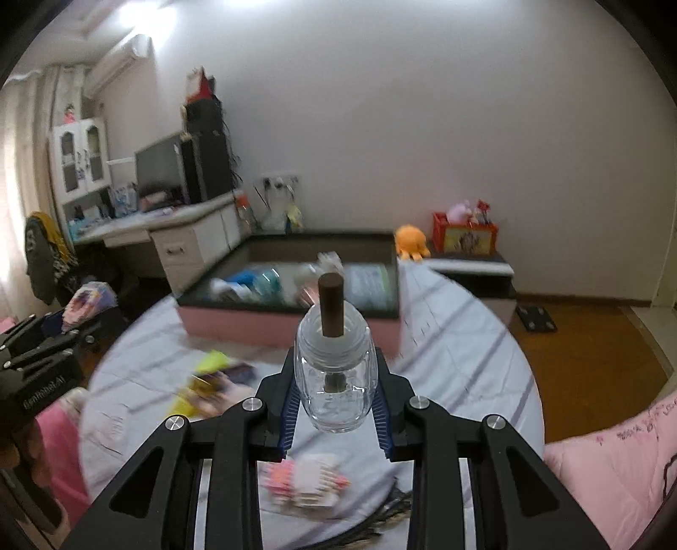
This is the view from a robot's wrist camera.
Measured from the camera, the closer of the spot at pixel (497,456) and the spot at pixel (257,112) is the spot at pixel (497,456).
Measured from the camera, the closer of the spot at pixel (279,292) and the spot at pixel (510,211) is the spot at pixel (279,292).
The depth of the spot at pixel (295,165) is 1310 millimetres.
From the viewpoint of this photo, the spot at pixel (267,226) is 1506 millimetres away.
